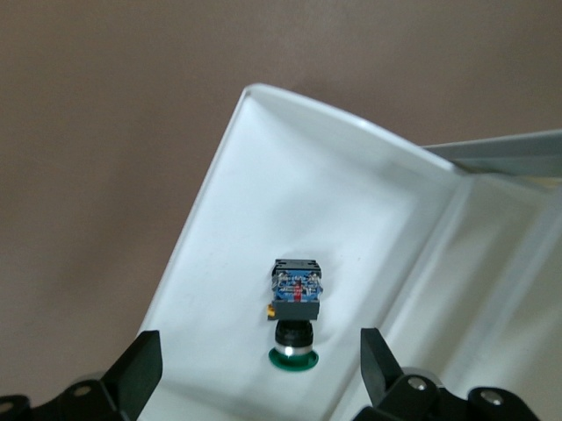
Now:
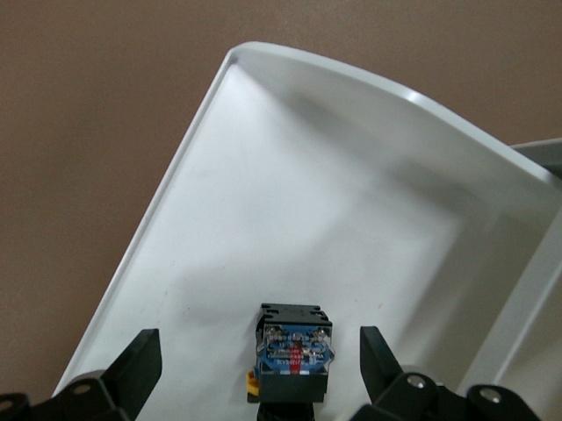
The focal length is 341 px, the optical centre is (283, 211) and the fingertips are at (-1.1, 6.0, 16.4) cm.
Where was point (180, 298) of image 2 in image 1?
[220, 257]
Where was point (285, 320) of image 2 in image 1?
[290, 267]
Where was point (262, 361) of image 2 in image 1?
[275, 294]
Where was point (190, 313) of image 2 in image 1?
[228, 266]
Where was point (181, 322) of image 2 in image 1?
[222, 272]
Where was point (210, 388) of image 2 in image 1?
[243, 315]
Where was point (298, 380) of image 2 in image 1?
[299, 305]
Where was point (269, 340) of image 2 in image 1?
[279, 280]
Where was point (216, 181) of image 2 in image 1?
[240, 177]
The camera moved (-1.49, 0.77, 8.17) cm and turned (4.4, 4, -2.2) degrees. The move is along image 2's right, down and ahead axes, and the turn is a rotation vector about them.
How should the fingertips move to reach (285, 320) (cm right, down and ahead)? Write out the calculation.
In image 1: (290, 267)
Lens distortion: small
With the camera's turn undone = (290, 267) rotated by (-4.4, -4, 2.2) degrees = (263, 294)
Disparity in y = 294 - 320 = -26 px
Pixels from centre = 294 - 211 = 83 px
Depth = (focal length * move down - pixels from centre * move ahead) / disparity = (341 * 0.77 - 83 * 8.17) / (-26) = (262.57 - 678.11) / (-26) = -415.54 / (-26) = 16.0 cm
Right of the camera = (x - centre x) * depth / focal length = (285 - 283) * 16.0 / 341 = 0.1 cm
Down from the camera = (y - centre y) * depth / focal length = (320 - 211) * 16.0 / 341 = 5.1 cm
From the fingertips = (right, down, depth) - fingertips = (0.1, 5.1, 16.0) - (-1.1, 6.0, 16.4) = (1.2, -0.9, -0.4) cm
Is that point where the fingertips would close? yes
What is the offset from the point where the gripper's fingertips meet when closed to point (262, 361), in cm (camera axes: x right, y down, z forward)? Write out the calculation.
In image 1: (275, 294)
Lens distortion: small
With the camera's turn undone = (275, 294) rotated by (-4.4, -4, 2.2) degrees = (247, 322)
Disparity in y = 322 - 361 = -39 px
Pixels from centre = 322 - 211 = 111 px
Depth = (focal length * move down - pixels from centre * move ahead) / disparity = (341 * 0.77 - 111 * 8.17) / (-39) = (262.57 - 906.87) / (-39) = -644.3 / (-39) = 16.5 cm
Right of the camera = (x - centre x) * depth / focal length = (262 - 283) * 16.5 / 341 = -1.0 cm
Down from the camera = (y - centre y) * depth / focal length = (361 - 211) * 16.5 / 341 = 7.3 cm
From the fingertips = (right, down, depth) - fingertips = (-1.0, 7.3, 16.5) - (-1.1, 6.0, 16.4) = (0.1, 1.3, 0.1) cm
Is that point where the fingertips would close? maybe
